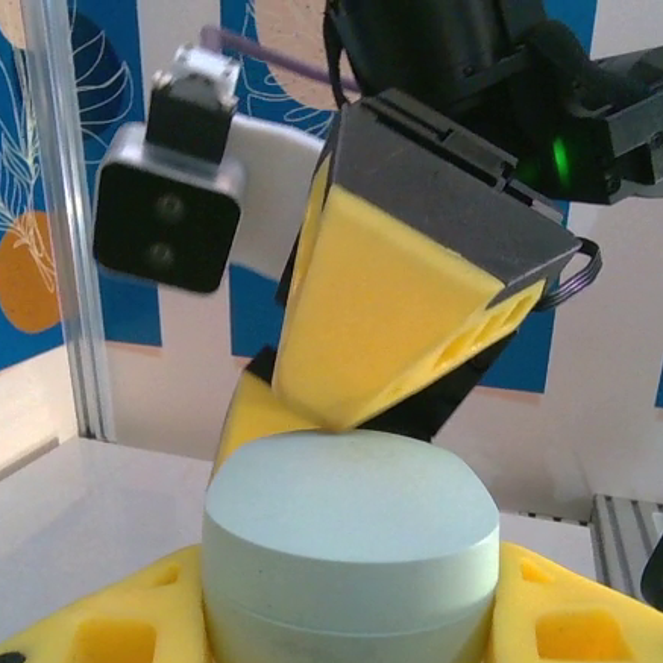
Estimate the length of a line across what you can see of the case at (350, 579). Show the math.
Actual span ≈ 3.8 cm
Edges: (202, 579), (498, 579)
Span in the image = 498 − 202 = 296 px
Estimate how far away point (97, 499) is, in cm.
70.8
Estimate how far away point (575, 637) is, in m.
0.07
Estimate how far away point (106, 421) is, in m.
0.92
